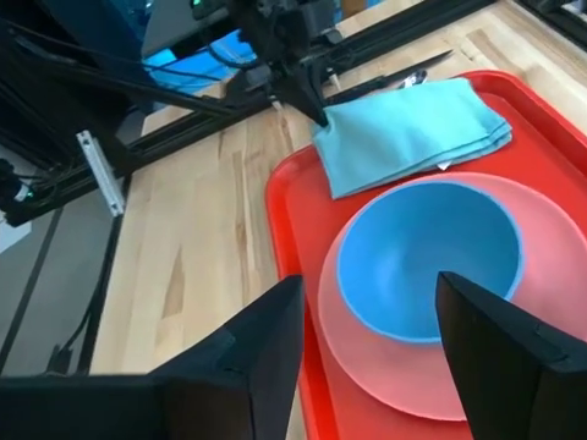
Work out whether the spot at [462, 21] or the spot at [564, 319] is the more distant one.
spot at [462, 21]
In terms of distance from the camera, by what margin does the spot at [155, 182] exceed the spot at [510, 323], in m? Roughly is fine. Number only.
0.64
Estimate the distance between the camera and the spot at [483, 56]. In m, please. Roughly is fine. Number only.
0.55
Is the spot at [516, 103] less than 0.2 m out from the lens?
No.
Next, the distance between the spot at [510, 323] and the spot at [462, 21]. In m, please. Roughly is fine. Number only.
0.69
